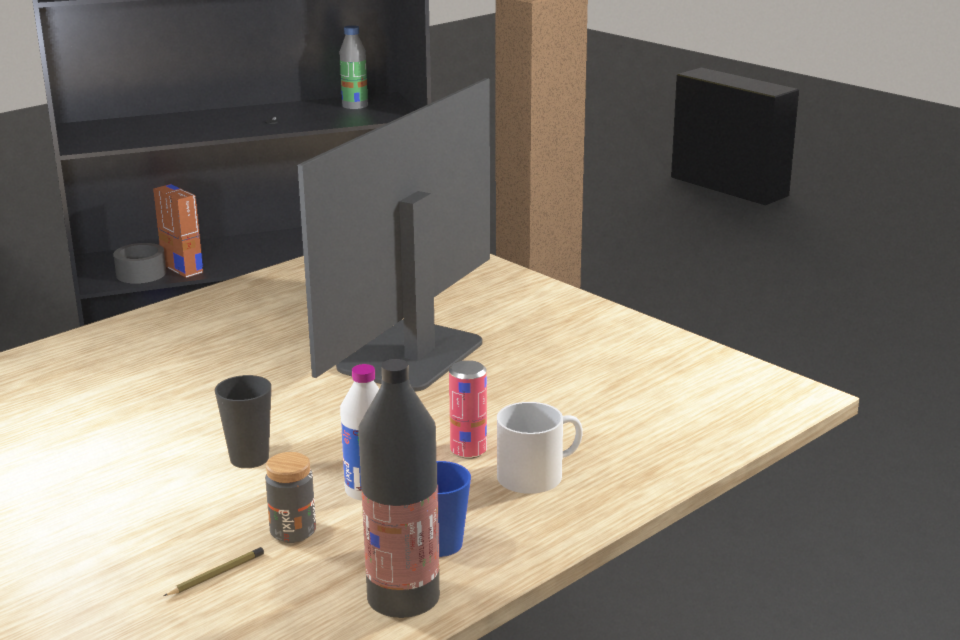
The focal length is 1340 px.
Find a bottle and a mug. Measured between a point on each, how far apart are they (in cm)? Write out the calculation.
Bottle: at (399, 498), depth ≈ 150.7 cm
Mug: at (532, 452), depth ≈ 179.5 cm
Difference across the image ≈ 16.3 cm
Depth difference = 179.5 − 150.7 = 28.8 cm
Straight-line distance = √(difference across the image² + depth difference²) = √(16.3² + 28.8²) = 33.1 cm
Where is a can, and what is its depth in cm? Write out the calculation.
Position in the image: (468, 409)
Opposite edges: (468, 360), (468, 458)
Span in the image = 458 − 360 = 98 px
True span ≈ 14.2 cm
Distance = focal length × true span ÷ span in the image = 1340 × 14.2 ÷ 98 = 194.2 cm
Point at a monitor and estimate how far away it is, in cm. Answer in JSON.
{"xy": [397, 237], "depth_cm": 208.9}
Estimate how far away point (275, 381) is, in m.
2.130
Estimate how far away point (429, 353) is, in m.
2.196
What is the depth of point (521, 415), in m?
1.869
